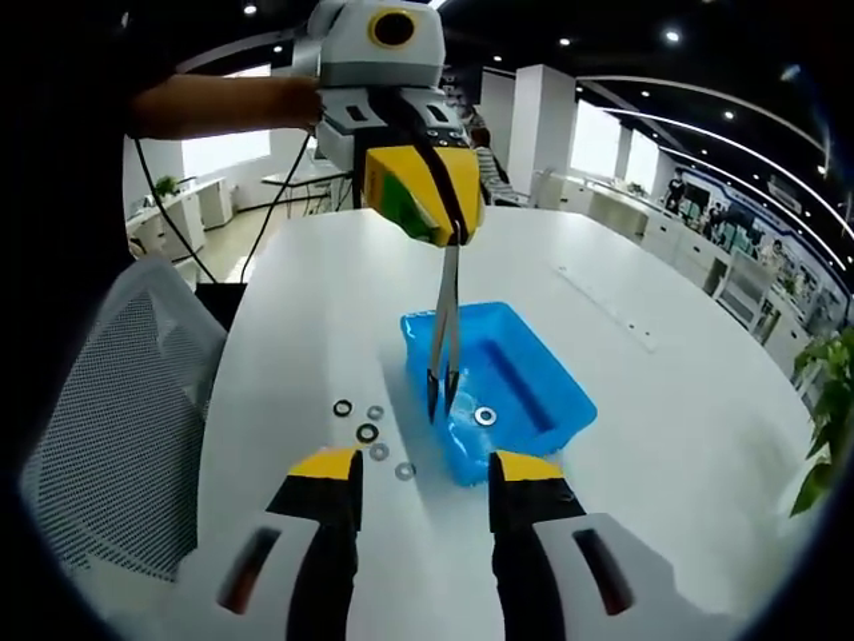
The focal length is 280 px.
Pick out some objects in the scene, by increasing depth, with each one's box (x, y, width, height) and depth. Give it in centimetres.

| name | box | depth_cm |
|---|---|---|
| metal washer | [395, 462, 21, 19] | 20.3 |
| metal washer | [368, 442, 22, 20] | 21.5 |
| black rubber ring | [356, 423, 23, 22] | 22.7 |
| metal washer | [474, 406, 24, 21] | 24.8 |
| blue plastic tray | [400, 303, 196, 183] | 29.7 |
| white cabinet | [559, 182, 36, 33] | 269.6 |
| white cabinet | [197, 179, 37, 51] | 278.8 |

